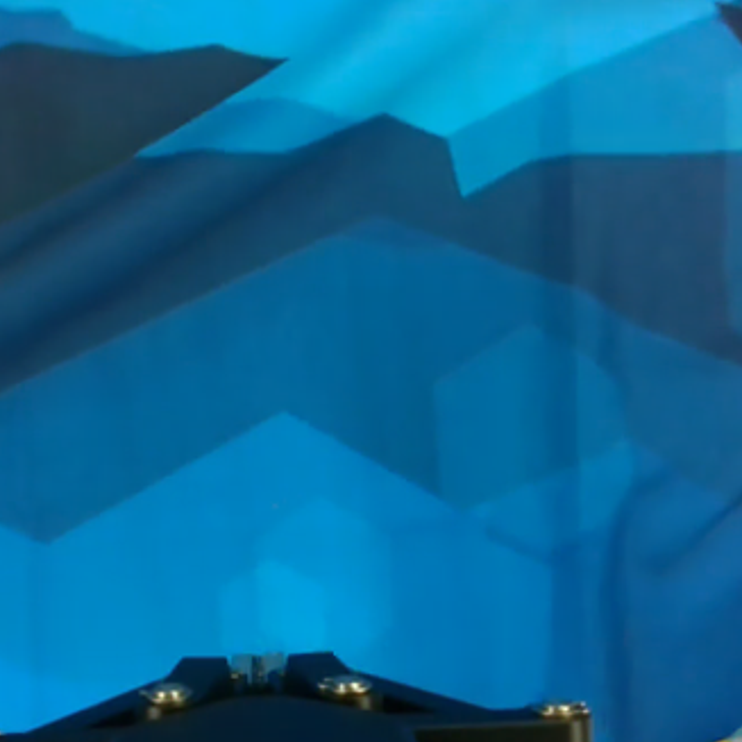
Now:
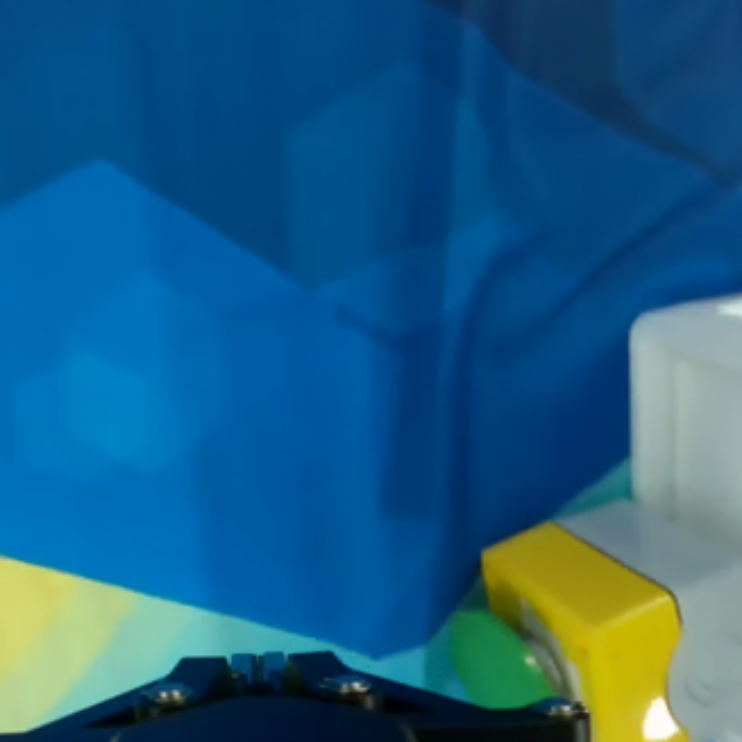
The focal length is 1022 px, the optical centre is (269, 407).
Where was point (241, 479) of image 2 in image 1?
[407, 679]
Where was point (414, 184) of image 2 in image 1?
[548, 421]
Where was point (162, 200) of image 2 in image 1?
[331, 441]
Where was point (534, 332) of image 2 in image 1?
[682, 550]
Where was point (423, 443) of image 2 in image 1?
[580, 653]
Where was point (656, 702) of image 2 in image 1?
out of view
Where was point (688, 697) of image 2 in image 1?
out of view
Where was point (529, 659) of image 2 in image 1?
out of view
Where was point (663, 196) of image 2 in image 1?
out of view
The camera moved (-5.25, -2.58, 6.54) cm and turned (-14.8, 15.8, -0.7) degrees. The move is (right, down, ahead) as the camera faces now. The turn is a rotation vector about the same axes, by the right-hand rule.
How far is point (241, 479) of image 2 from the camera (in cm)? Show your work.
In image 1: (407, 679)
Lens distortion: small
Without the rotation = (407, 679) rotated by (14.8, -15.8, 0.7) degrees = (120, 407)
Disparity in x = 120 - 241 = -121 px
Pixels from centre = 120 - 269 = -149 px
Depth = (focal length * move right - pixels from centre * move ahead) / disparity = (1022 * (-5.25) - (-149) * 6.54) / (-121) = (-5365.5 - (-974.46)) / (-121) = -4391.04 / (-121) = 36.3 cm
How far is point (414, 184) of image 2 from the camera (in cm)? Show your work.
In image 1: (548, 421)
Lens distortion: small
Without the rotation = (548, 421) rotated by (14.8, -15.8, 0.7) degrees = (263, 156)
Disparity in x = 263 - 414 = -151 px
Pixels from centre = 263 - 269 = -6 px
Depth = (focal length * move right - pixels from centre * move ahead) / disparity = (1022 * (-5.25) - (-6) * 6.54) / (-151) = (-5365.5 - (-39.24)) / (-151) = -5326.26 / (-151) = 35.3 cm
